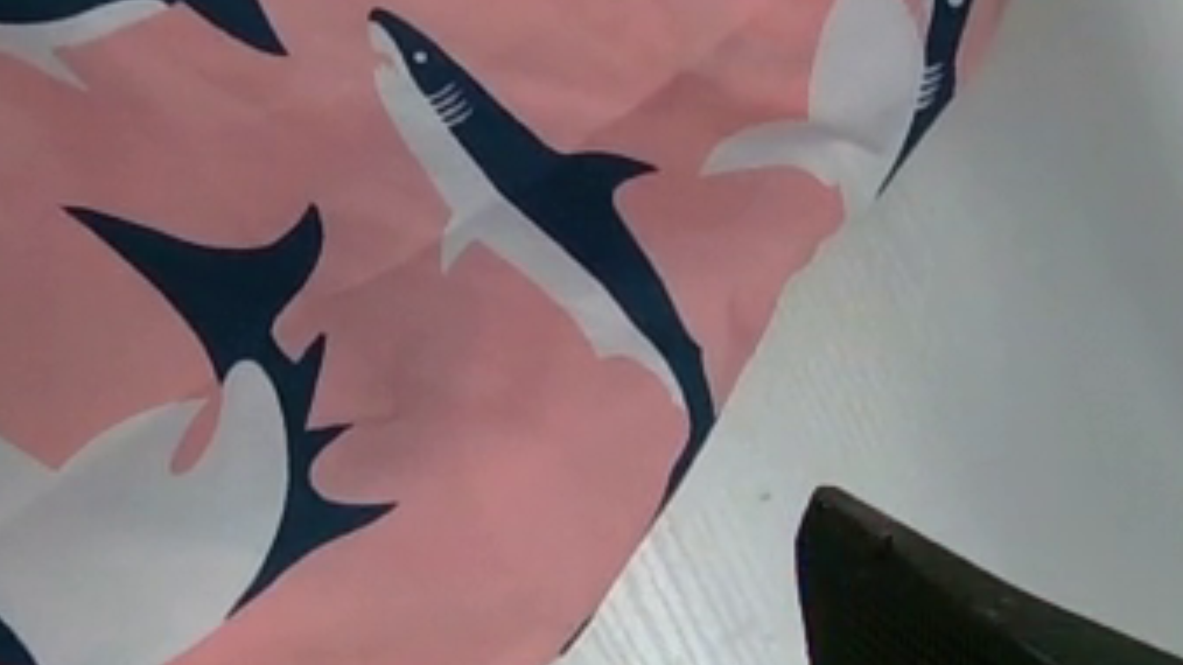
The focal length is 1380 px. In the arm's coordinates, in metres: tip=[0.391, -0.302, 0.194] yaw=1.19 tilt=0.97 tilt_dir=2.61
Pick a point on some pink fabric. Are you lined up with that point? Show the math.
Pink fabric: pixel (330, 484)
Spot straight below the gripper: (247, 487)
Offset right in the image ~ 0.016 m
Offset up in the image ~ 0.001 m
Image right, in the arm's axes = (cos(yaw), sin(yaw)) = (cos(1.19), sin(1.19)) = (0.372, 0.928)
Image up, in the arm's axes = (-sin(yaw), cos(yaw)) = (-0.928, 0.372)
Move = offset right * image right + offset up * image up = 0.016 * (0.372, 0.928) + 0.001 * (-0.928, 0.372) = (0.005, 0.015) m
New position = tip + move = (0.391, -0.302) + (0.005, 0.015) = (0.396, -0.287) m
Distance to move = sqrt(0.005**2 + 0.015**2) = 0.016 m
Lined up (within 0.02 m)? 0.016 < 0.02, so yes
